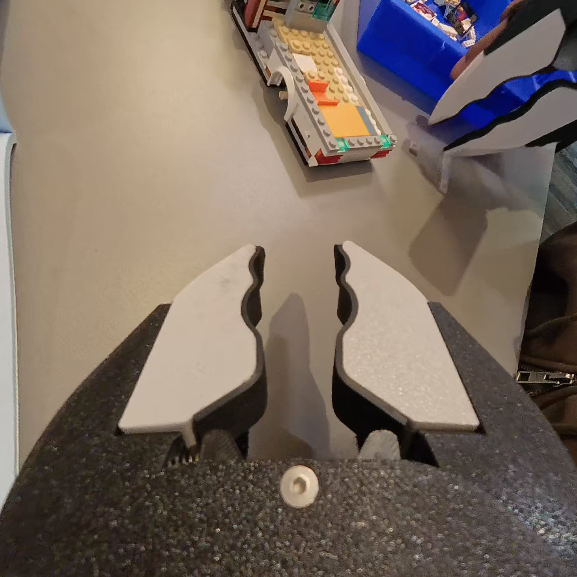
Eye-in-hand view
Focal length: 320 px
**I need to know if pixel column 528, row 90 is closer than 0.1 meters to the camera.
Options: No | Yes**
No

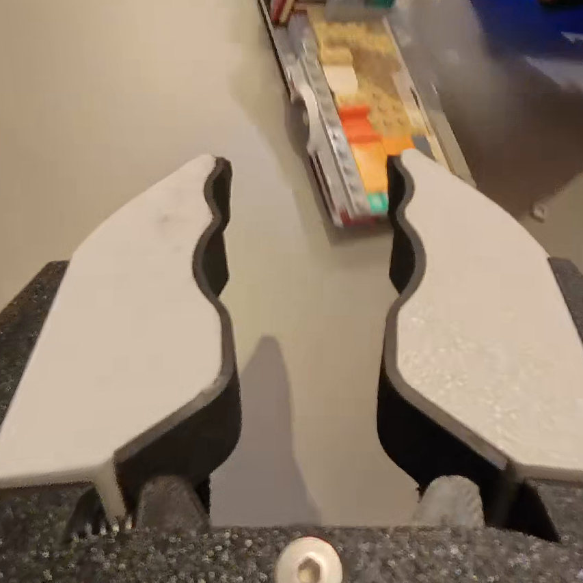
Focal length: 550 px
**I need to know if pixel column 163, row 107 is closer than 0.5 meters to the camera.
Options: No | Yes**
Yes

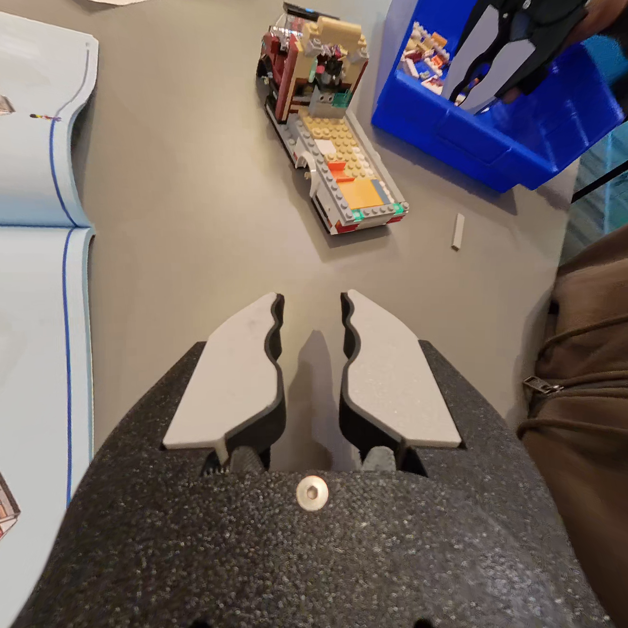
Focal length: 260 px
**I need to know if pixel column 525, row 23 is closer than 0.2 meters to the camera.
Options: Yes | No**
No

